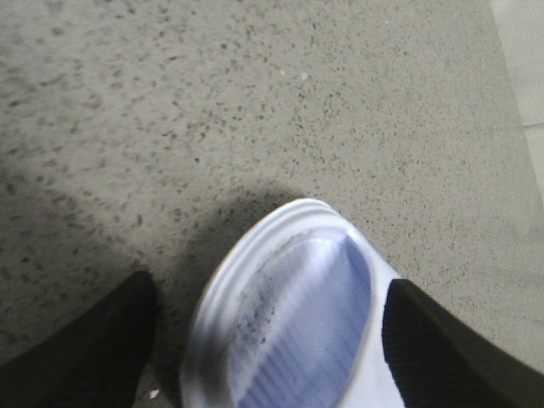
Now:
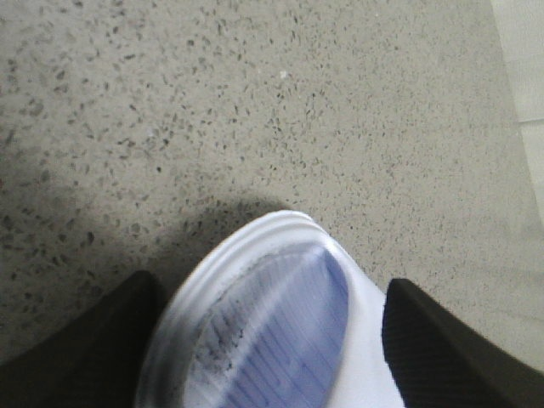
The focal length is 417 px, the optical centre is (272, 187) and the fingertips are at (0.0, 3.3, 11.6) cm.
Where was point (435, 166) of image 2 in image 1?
[444, 165]
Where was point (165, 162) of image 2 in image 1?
[202, 154]
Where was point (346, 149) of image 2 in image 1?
[361, 146]
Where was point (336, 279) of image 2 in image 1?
[356, 266]
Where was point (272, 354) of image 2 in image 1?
[301, 334]
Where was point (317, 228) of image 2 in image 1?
[337, 215]
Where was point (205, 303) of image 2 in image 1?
[239, 285]
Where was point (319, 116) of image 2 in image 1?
[336, 115]
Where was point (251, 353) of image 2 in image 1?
[281, 332]
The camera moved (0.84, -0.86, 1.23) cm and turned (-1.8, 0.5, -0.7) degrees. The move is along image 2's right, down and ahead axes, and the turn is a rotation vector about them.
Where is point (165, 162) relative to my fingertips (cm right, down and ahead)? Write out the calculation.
Match in image 1: (202, 154)
Lens distortion: small
With the camera's turn undone = (202, 154) rotated by (1.8, -0.5, 0.7) degrees = (199, 140)
Shift in x = 199 - 165 = 34 px
Pixels from centre = 199 - 272 = -73 px
Depth = (focal length * move right - pixels from centre * move ahead) / shift = (417 * 0.84 - (-73) * 1.23) / 34 = (350.28 - (-89.79)) / 34 = 440.07 / 34 = 12.9 cm
Right of the camera = (x - centre x) * depth / focal length = (165 - 272) * 12.9 / 417 = -3.3 cm
Down from the camera = (y - centre y) * depth / focal length = (162 - 187) * 12.9 / 417 = -0.8 cm
From the fingertips = (right, down, depth) - fingertips = (-3.3, -0.8, 12.9) - (0.0, 3.3, 11.6) = (-3.3, -4.1, 1.3) cm
Would the fingertips close on that exact spot? no
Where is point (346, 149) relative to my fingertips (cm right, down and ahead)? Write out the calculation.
Match in image 1: (361, 146)
Lens distortion: small
With the camera's turn undone = (361, 146) rotated by (1.8, -0.5, 0.7) degrees = (358, 134)
Shift in y = 134 - 149 = -15 px
Pixels from centre = 134 - 187 = -53 px
Depth = (focal length * move down - pixels from centre * move ahead) / shift = (417 * (-0.86) - (-53) * 1.23) / (-15) = (-358.62 - (-65.19)) / (-15) = -293.43 / (-15) = 19.6 cm
Right of the camera = (x - centre x) * depth / focal length = (346 - 272) * 19.6 / 417 = 3.5 cm
Down from the camera = (y - centre y) * depth / focal length = (149 - 187) * 19.6 / 417 = -1.8 cm
From the fingertips = (right, down, depth) - fingertips = (3.5, -1.8, 19.6) - (0.0, 3.3, 11.6) = (3.5, -5.1, 8.0) cm
Would the fingertips close on that exact spot? no
